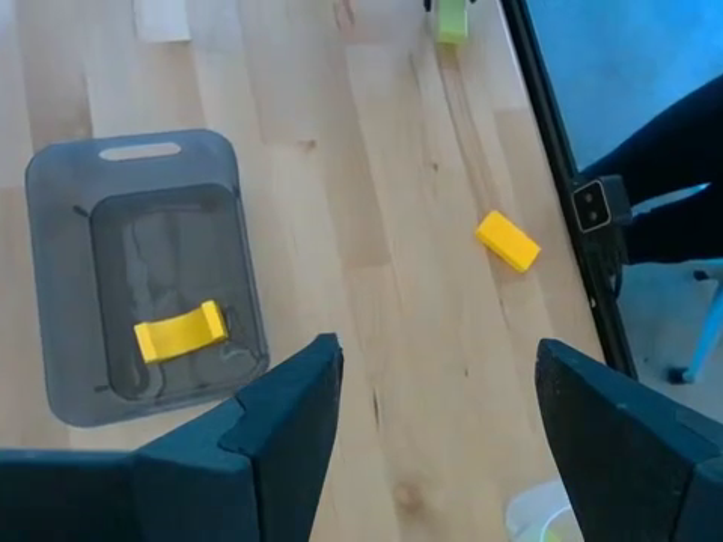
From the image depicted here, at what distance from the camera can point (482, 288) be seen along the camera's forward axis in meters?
0.470

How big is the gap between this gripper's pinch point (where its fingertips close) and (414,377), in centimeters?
33.9

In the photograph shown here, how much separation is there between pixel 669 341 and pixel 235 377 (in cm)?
130.4

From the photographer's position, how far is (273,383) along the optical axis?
0.265 feet

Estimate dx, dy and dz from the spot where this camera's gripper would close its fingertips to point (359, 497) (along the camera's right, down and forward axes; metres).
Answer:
(-0.019, 0.169, 0.296)

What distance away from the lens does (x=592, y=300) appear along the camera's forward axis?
48.4 cm

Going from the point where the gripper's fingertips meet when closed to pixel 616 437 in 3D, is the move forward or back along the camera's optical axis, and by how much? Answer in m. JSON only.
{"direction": "back", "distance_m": 0.038}

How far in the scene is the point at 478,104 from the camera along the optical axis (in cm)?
52.5

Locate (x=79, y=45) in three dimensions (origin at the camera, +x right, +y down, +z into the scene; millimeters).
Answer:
(-258, -206, 464)

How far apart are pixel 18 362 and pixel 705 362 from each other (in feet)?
5.018

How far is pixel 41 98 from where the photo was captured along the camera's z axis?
0.447 m

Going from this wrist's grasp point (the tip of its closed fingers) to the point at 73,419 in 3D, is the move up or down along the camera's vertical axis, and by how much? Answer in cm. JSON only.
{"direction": "down", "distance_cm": 7.4}

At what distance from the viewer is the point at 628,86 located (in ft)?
4.941

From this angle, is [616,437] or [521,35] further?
[521,35]

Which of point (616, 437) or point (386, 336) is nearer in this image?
point (616, 437)

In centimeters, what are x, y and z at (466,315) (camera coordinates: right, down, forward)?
(10.1, 4.3, 46.0)

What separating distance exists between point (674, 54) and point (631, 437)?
197.0cm

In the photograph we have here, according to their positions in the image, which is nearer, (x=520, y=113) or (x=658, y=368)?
(x=520, y=113)

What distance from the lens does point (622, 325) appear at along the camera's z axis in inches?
18.79

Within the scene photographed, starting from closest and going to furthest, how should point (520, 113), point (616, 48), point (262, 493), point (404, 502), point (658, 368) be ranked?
point (262, 493), point (404, 502), point (520, 113), point (658, 368), point (616, 48)

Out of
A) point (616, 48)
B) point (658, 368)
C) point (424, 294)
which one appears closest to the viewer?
point (424, 294)

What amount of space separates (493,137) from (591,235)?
0.146 m

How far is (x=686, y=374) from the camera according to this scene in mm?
1250

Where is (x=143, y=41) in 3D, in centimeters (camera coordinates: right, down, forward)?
(-20.5, -21.7, 47.6)

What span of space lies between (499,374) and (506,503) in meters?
0.113

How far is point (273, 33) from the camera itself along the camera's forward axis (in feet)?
1.647

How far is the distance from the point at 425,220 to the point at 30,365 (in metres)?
0.354
